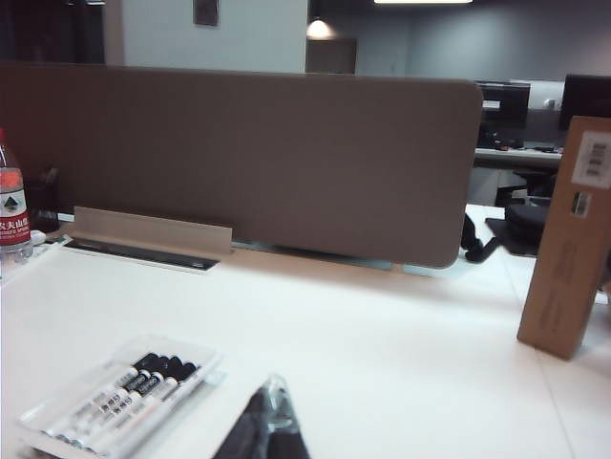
the grooves at x=66, y=415 fingertip range (centimeters)	37.5
measured fingertip distance to the markers at x=124, y=398 (centimeters)	37.4
